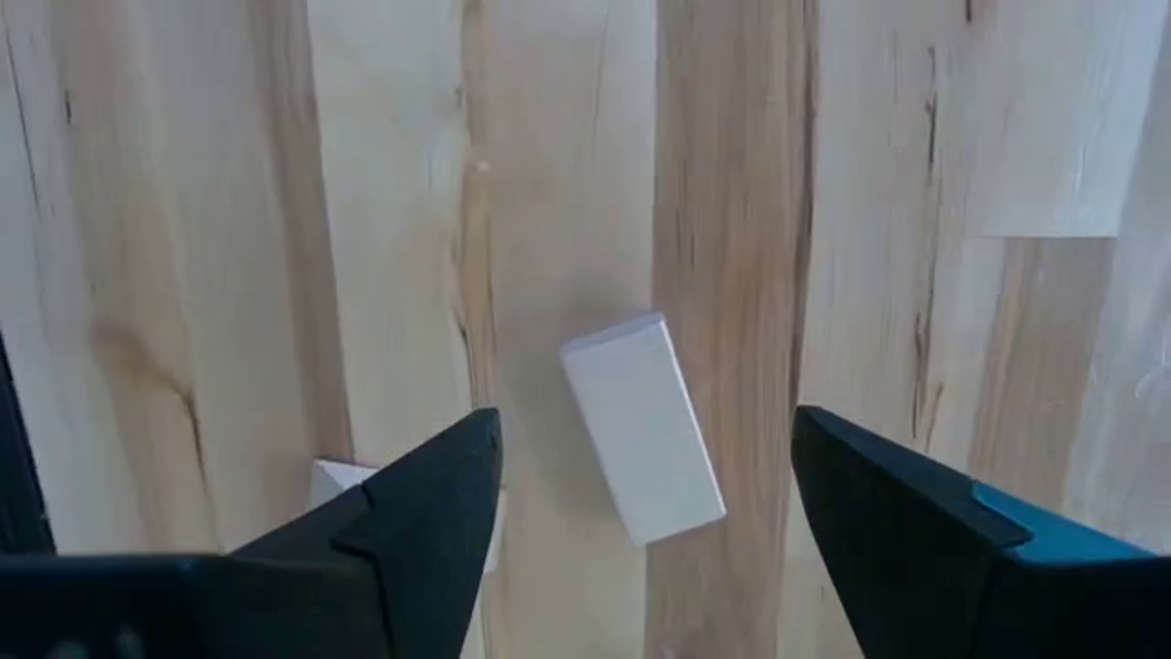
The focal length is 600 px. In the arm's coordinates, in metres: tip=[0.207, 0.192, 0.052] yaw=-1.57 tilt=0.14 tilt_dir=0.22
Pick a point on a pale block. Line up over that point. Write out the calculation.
Pale block: at (639, 454)
Going straight down, the gripper lands at: (640, 360)
Offset right in the image ≈ 0.000 m
Offset up in the image ≈ -0.027 m
Image right, in the arm's axes = (cos(yaw), sin(yaw)) = (cos(-1.57), sin(-1.57)) = (0.001, -1.000)
Image up, in the arm's axes = (-sin(yaw), cos(yaw)) = (1.000, 0.001)
Move = offset right · image right + offset up · image up = 0.000 · (0.001, -1.000) + (-0.027) · (1.000, 0.001) = (-0.027, 0.000) m
Goal = tip + move = (0.207, 0.192) + (-0.027, 0.000) = (0.180, 0.192) m
Distance to move = √((-0.027)² + 0.000²) = 0.027 m
Already lined up (within 0.02 m)? 0.027 ≥ 0.02, so no
